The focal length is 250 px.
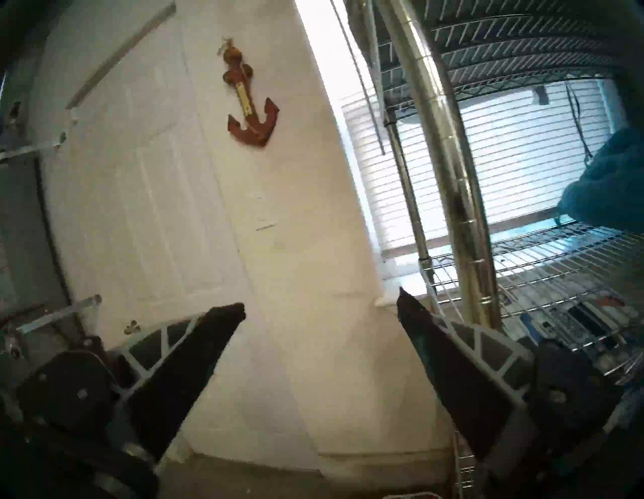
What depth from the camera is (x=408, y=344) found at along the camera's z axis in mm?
694

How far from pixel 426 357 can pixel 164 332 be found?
96 mm

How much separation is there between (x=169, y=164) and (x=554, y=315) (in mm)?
1091

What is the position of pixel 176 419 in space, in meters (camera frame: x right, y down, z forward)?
(-0.046, 0.057, 0.068)

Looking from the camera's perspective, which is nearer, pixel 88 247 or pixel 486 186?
pixel 486 186

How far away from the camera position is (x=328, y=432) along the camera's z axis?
0.848 m

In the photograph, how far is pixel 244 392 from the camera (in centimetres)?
95.7

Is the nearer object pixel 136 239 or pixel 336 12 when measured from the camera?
pixel 336 12

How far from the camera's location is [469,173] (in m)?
0.132

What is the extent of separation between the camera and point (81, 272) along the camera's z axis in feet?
3.560

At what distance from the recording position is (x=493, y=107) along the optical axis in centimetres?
57.1

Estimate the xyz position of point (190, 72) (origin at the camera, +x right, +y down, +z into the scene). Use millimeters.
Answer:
(-420, -565, 710)

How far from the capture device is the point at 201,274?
2.942 ft

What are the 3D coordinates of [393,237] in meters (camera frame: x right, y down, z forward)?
(0.220, -0.022, 0.715)

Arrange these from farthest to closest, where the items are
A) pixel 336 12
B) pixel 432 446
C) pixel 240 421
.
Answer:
pixel 240 421 → pixel 432 446 → pixel 336 12

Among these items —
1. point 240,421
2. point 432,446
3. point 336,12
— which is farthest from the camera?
point 240,421

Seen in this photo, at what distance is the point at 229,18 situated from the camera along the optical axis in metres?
0.635

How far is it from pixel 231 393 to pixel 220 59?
125.4 centimetres

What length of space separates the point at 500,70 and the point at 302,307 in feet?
2.521

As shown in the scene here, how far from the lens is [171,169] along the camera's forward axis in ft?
2.753

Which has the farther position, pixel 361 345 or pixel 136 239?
pixel 136 239

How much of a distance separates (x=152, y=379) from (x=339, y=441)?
1.063 meters

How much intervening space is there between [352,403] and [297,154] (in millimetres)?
824
